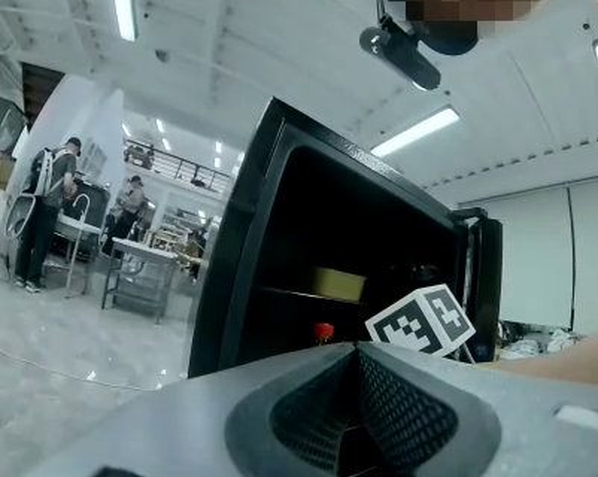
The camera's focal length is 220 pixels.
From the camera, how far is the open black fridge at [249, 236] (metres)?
Approximately 0.187 m.

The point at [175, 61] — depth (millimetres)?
Estimated at 2202 mm.

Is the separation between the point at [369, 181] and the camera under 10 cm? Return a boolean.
False

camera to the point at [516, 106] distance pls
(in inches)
It's 53.7 in away.

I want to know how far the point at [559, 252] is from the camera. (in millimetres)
Estimated at 1584 mm.

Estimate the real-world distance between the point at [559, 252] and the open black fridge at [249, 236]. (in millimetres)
That's roughly 3444 mm.

